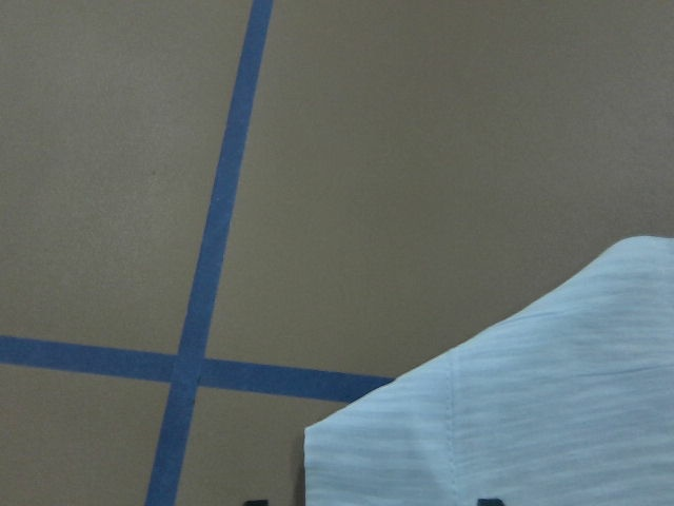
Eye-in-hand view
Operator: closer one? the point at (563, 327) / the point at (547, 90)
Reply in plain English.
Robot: The nearer to the camera, of the point at (563, 327) and the point at (547, 90), is the point at (563, 327).
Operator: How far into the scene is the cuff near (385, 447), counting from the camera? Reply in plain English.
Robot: The z-distance from the camera to the cuff near (385, 447) is 158 mm.
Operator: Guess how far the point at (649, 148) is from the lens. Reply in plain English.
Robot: The point at (649, 148) is at a depth of 201 mm.
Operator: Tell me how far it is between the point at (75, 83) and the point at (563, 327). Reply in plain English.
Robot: The 3D distance between the point at (75, 83) and the point at (563, 327) comes to 234 mm.
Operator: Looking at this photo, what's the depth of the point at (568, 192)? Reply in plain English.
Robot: Along the camera's viewing axis, the point at (568, 192) is 196 mm out.
